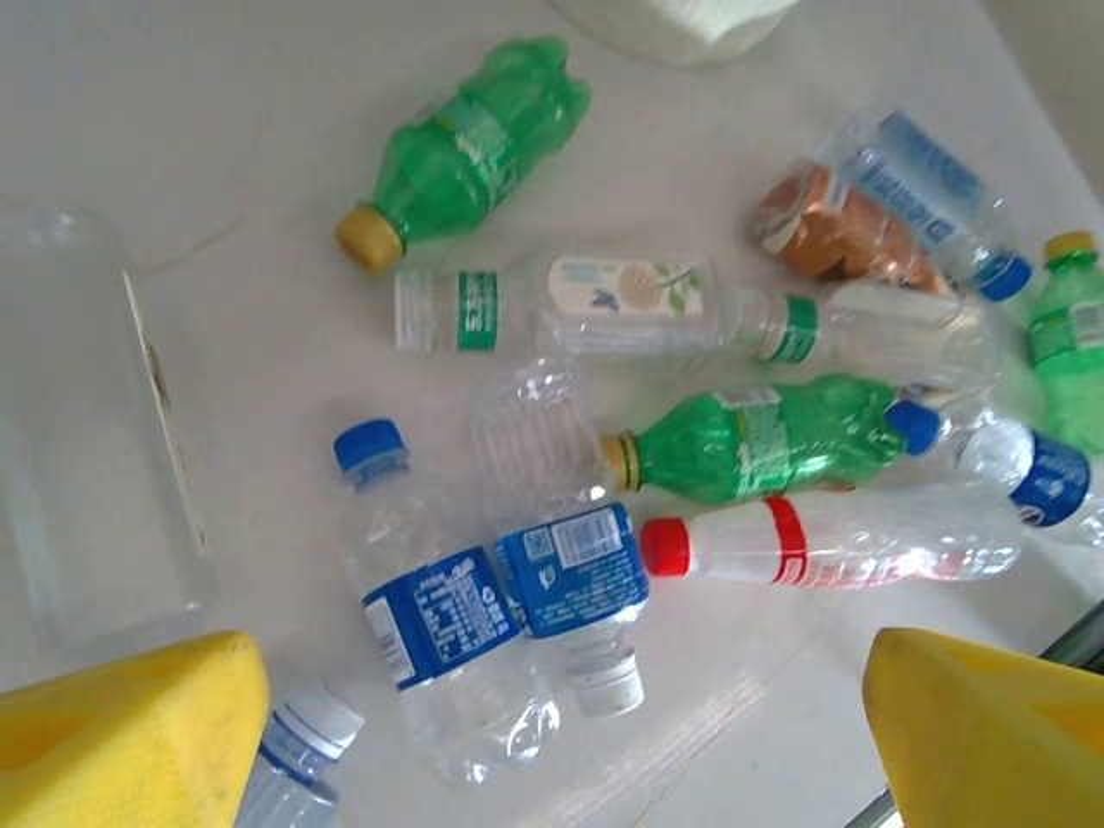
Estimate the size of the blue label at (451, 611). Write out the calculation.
True span ≈ 5.3 cm
Endpoints: (379, 643), (501, 590)
Span in pixels = √((501 - 379)² + (643 - 590)²) = 133 px
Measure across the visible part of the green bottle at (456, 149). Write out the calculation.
True span ≈ 5.2 cm
Endpoints: (427, 118), (503, 198)
Span in pixels = √((503 - 427)² + (198 - 118)²) = 110 px
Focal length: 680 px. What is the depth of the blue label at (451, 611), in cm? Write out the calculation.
Distance from the camera = focal length · true span / span in pixels = 680 · 5.3 / 133 = 27.1 cm
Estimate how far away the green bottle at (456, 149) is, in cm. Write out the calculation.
Distance from the camera = focal length · true span / span in pixels = 680 · 5.2 / 110 = 32.1 cm
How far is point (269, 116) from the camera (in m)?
0.360
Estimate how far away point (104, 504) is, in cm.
29.3
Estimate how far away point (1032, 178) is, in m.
0.538
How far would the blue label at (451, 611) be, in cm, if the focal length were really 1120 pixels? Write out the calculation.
Distance from the camera = focal length · true span / span in pixels = 1120 · 5.3 / 133 = 44.6 cm
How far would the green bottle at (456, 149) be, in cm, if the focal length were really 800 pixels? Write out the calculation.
Distance from the camera = focal length · true span / span in pixels = 800 · 5.2 / 110 = 37.8 cm
